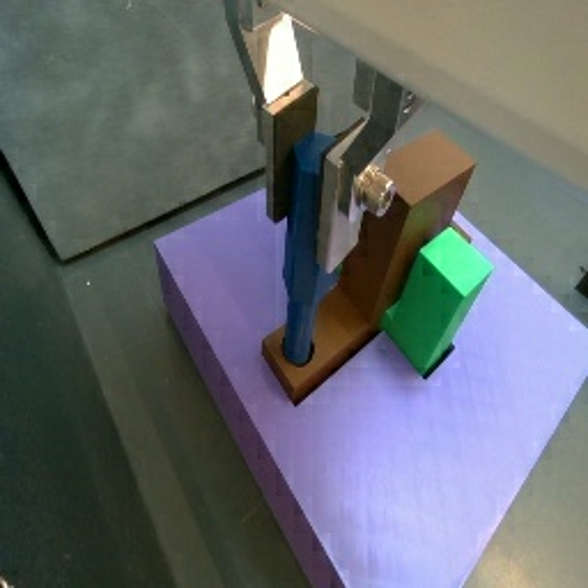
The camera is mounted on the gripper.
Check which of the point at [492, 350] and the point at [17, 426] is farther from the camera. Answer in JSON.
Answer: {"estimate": "point at [492, 350]"}
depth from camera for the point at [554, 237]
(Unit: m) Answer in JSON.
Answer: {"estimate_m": 0.402}
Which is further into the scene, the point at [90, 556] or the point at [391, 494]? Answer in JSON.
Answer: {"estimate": "point at [391, 494]"}
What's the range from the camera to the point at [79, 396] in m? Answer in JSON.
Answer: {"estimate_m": 0.206}
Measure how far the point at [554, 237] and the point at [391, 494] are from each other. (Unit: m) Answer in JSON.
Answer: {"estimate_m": 0.355}
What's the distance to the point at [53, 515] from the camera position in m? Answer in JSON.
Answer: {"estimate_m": 0.135}
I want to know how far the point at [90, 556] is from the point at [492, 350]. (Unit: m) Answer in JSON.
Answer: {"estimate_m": 0.240}
